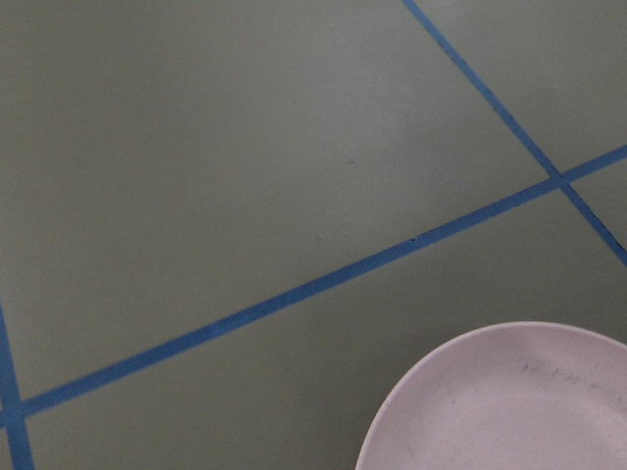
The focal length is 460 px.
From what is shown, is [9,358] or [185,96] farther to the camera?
[185,96]

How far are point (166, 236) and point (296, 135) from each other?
127mm

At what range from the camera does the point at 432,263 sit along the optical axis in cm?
31.6

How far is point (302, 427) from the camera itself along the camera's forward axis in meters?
0.262

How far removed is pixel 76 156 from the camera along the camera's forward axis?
335mm

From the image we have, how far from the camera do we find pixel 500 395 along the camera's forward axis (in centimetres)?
27.0

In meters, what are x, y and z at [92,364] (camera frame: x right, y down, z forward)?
(-0.131, 0.075, 0.269)

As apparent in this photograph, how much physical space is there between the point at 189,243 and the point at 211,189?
0.148ft

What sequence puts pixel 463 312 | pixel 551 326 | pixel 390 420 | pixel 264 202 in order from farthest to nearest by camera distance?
pixel 264 202
pixel 463 312
pixel 551 326
pixel 390 420

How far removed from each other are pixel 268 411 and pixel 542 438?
0.159 m

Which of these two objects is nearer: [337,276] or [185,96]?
[337,276]

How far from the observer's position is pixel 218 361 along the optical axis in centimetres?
27.5

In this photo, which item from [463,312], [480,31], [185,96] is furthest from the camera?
[480,31]

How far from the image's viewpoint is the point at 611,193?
14.01 inches

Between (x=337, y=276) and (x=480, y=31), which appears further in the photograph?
(x=480, y=31)

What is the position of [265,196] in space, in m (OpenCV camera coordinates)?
(-0.036, -0.030, 0.331)

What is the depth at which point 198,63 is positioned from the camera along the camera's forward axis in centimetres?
38.5

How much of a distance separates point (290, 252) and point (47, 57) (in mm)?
267

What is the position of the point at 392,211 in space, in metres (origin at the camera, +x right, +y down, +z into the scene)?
(0.057, -0.019, 0.333)

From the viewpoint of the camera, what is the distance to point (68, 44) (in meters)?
0.384

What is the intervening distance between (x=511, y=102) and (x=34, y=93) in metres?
0.393

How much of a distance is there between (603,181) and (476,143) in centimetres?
10.4

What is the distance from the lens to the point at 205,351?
0.912ft
